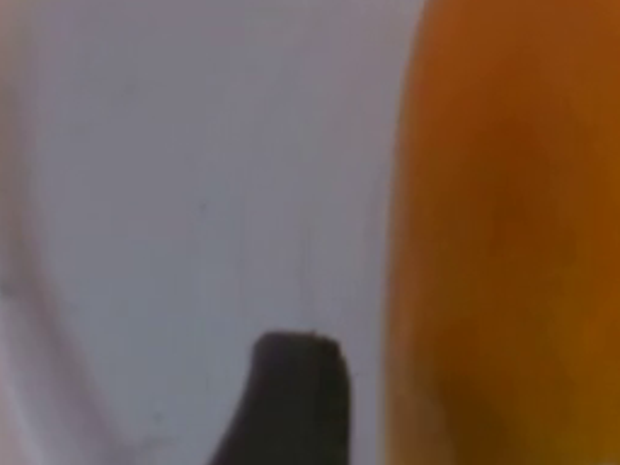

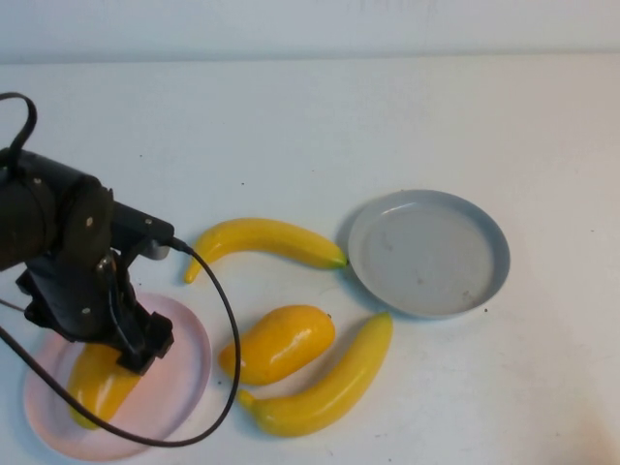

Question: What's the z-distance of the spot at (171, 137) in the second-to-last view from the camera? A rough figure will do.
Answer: 16 centimeters.

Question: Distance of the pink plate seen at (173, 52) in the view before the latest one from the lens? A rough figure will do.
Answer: 16 centimeters.

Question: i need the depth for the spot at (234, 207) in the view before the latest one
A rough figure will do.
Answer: 17 centimeters.

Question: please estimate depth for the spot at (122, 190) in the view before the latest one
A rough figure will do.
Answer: 17 centimeters.

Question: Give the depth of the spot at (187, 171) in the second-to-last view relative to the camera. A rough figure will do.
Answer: 17 centimeters.

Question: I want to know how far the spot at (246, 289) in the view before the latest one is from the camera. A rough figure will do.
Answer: 17 centimeters.

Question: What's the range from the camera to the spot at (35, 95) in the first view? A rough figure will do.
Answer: 16 centimeters.

